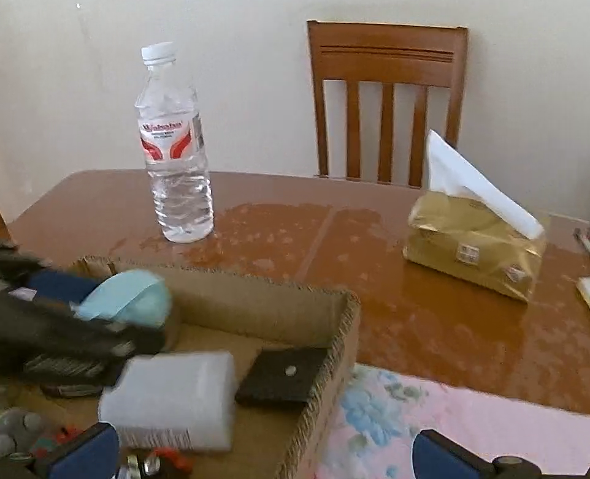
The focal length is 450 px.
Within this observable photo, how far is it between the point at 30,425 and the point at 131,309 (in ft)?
0.40

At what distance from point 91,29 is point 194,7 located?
388 millimetres

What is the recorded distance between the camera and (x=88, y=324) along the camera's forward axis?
6.87 inches

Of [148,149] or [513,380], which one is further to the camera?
[148,149]

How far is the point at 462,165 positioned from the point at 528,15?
33.28 inches

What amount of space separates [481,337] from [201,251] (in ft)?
1.00

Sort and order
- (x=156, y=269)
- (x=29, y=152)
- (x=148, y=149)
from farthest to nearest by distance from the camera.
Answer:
1. (x=29, y=152)
2. (x=148, y=149)
3. (x=156, y=269)

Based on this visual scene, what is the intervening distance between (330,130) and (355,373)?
37.20 inches

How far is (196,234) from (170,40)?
38.45 inches

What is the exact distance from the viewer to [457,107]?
1.04 m

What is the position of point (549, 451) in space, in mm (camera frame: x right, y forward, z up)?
(186, 264, -141)

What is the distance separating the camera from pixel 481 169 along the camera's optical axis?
1177mm

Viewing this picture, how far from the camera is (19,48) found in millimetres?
1386

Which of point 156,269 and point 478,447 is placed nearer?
point 478,447

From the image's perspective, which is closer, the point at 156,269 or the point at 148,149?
the point at 156,269

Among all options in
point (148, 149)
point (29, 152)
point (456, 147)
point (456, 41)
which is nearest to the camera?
point (148, 149)

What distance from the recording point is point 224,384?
0.27 meters

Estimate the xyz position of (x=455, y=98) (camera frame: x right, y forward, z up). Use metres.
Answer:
(0.388, 1.036, 0.355)

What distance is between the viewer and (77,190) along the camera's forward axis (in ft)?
2.21

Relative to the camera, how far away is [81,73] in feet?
4.55

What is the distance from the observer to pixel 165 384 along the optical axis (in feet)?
0.89

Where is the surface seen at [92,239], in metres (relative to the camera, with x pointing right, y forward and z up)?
(-0.256, 0.542, 0.007)

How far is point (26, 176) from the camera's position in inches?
69.53
